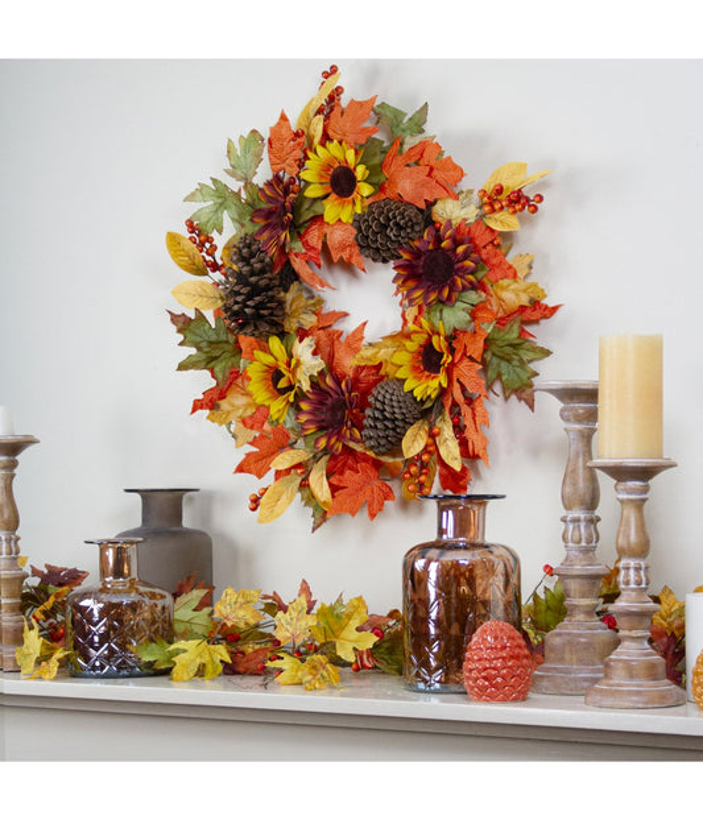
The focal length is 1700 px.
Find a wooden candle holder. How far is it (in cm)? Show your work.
Location: (582, 560)
Edges: (574, 692), (579, 381)
Size in the image = √((579 − 574)² + (692 − 381)²) = 311 px
True size ≈ 37.5 cm
Distance = focal length × true size / size in the image = 1700 × 37.5 / 311 = 205.0 cm
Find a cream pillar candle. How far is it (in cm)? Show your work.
Location: (629, 397)
Edges: (629, 458), (631, 335)
Size in the image = √((631 − 629)² + (458 − 335)²) = 123 px
True size ≈ 14.0 cm
Distance = focal length × true size / size in the image = 1700 × 14.0 / 123 = 193.5 cm
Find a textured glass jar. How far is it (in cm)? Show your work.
Location: (455, 592)
Edges: (429, 690), (482, 497)
Size in the image = √((482 − 429)² + (690 − 497)²) = 200 px
True size ≈ 23.8 cm
Distance = focal length × true size / size in the image = 1700 × 23.8 / 200 = 202.3 cm
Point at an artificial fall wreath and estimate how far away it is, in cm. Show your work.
Location: (293, 335)
Edges: (333, 66), (372, 517)
Size in the image = √((372 − 333)² + (517 − 66)²) = 453 px
True size ≈ 61.1 cm
Distance = focal length × true size / size in the image = 1700 × 61.1 / 453 = 229.3 cm
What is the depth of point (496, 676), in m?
1.94
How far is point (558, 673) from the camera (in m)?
2.02
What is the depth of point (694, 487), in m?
2.12
